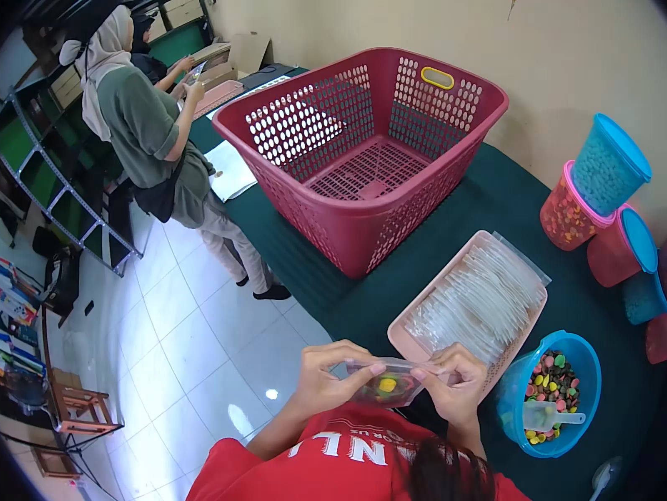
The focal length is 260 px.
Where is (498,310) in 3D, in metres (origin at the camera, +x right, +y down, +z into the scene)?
(0.321, 0.120, 0.414)

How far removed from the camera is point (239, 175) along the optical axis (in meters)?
0.760

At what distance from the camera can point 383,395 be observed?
0.274m

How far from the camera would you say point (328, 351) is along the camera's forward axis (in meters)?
0.240

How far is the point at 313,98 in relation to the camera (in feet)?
1.846

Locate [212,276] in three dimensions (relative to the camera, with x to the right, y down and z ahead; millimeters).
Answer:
(-772, 171, 1505)

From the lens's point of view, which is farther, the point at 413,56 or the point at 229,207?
the point at 229,207

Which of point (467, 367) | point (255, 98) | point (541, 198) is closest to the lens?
point (467, 367)

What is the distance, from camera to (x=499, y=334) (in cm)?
40.6

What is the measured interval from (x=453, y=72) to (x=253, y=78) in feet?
3.802

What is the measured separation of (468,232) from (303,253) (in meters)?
0.380

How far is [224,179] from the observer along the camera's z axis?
0.760 meters

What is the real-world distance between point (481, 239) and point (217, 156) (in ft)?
2.864

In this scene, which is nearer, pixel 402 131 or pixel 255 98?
pixel 255 98

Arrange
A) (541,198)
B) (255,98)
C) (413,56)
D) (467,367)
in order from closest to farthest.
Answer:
(467,367)
(255,98)
(413,56)
(541,198)

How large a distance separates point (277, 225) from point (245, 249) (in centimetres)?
57.1

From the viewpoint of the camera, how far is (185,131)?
22.80 inches

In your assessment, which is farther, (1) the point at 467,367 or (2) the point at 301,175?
(2) the point at 301,175

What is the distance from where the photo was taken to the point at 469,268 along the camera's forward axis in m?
0.457

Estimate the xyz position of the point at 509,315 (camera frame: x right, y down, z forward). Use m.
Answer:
(0.344, 0.132, 0.404)

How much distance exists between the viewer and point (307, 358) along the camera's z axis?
239 mm

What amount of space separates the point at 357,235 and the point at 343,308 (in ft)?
0.704

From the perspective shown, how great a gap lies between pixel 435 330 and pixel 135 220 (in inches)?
93.47
